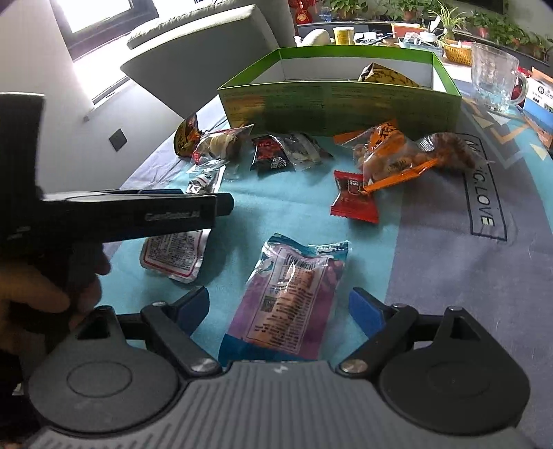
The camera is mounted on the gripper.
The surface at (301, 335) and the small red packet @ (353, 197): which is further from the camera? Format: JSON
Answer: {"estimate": "small red packet @ (353, 197)"}
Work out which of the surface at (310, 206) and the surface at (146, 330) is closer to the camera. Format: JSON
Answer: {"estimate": "surface at (146, 330)"}
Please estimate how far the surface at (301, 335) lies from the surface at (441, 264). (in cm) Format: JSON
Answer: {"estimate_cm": 11.1}
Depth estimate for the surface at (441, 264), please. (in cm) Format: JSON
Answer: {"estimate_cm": 15.3}
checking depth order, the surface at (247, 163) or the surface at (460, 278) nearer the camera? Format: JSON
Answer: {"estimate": "surface at (460, 278)"}
